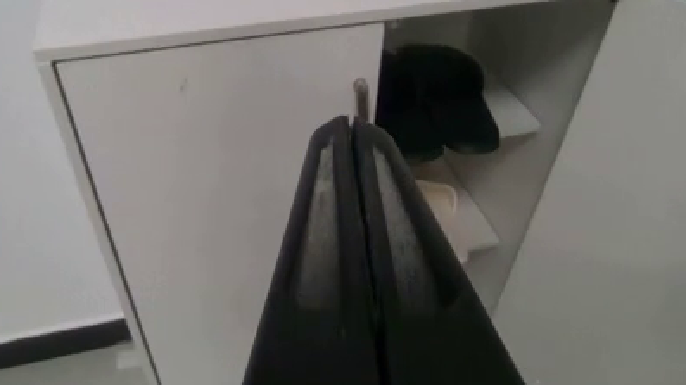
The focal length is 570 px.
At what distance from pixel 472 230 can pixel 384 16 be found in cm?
45.3

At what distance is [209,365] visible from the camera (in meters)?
0.631

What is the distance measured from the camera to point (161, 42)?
1.150 feet

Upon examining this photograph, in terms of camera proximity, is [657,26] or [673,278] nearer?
[657,26]

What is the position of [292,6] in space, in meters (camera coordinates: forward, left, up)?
(0.384, 0.035, 0.129)

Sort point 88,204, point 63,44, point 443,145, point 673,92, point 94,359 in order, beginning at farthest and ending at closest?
point 94,359, point 443,145, point 673,92, point 88,204, point 63,44

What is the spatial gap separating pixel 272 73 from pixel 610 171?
364 millimetres

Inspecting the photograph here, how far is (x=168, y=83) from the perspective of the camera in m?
0.372

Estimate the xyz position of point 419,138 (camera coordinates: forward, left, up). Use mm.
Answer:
(588, -77, 56)

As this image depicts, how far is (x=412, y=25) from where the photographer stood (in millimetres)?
724

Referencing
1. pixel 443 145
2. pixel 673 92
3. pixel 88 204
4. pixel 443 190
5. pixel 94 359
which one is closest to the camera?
pixel 88 204

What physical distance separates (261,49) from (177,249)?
0.662ft

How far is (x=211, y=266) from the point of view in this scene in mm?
515

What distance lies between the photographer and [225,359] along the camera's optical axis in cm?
63.4

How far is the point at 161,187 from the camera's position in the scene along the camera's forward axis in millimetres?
432

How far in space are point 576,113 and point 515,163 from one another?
0.495ft

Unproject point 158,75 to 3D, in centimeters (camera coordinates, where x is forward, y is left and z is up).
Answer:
(36.5, 12.3, 7.8)

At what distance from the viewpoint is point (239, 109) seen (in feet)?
1.334

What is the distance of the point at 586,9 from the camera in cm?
52.4

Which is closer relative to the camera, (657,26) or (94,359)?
(657,26)

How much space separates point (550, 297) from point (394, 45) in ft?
1.206

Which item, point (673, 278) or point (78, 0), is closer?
point (78, 0)

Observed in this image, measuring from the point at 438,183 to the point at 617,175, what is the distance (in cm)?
25.9
